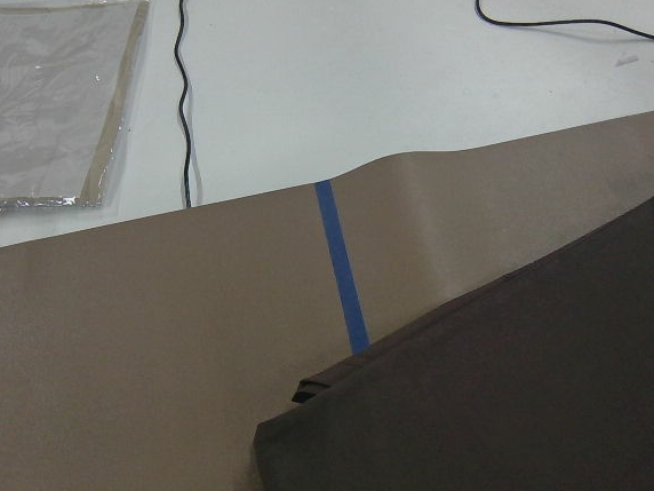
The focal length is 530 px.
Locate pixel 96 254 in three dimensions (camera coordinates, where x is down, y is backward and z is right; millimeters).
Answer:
(6, -334, -144)

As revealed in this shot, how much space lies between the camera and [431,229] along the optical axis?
12.61 inches

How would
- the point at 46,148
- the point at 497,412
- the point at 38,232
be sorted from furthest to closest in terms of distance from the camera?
1. the point at 46,148
2. the point at 38,232
3. the point at 497,412

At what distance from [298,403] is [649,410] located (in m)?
0.171

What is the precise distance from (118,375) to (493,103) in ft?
1.301

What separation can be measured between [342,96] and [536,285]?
0.301m

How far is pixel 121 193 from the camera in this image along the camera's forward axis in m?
0.485

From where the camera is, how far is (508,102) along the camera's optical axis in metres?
0.498

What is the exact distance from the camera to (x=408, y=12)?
57.0 centimetres

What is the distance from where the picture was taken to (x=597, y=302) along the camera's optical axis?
11.09 inches

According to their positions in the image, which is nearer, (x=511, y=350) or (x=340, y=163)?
(x=511, y=350)

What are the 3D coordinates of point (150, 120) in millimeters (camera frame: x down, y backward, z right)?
(-123, -526, -174)

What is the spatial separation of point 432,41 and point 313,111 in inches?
5.79

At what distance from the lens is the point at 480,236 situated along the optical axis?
31.6cm

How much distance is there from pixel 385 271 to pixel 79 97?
0.400 meters

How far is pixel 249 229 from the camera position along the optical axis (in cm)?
33.2

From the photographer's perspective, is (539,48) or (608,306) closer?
(608,306)

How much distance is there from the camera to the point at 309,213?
1.095ft

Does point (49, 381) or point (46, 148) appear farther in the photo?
point (46, 148)

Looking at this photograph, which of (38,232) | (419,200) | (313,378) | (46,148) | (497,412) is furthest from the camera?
(46,148)

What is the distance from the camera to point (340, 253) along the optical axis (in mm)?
318

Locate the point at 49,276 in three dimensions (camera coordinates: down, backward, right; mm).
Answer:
(19, -329, -172)

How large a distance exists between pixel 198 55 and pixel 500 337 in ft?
1.452
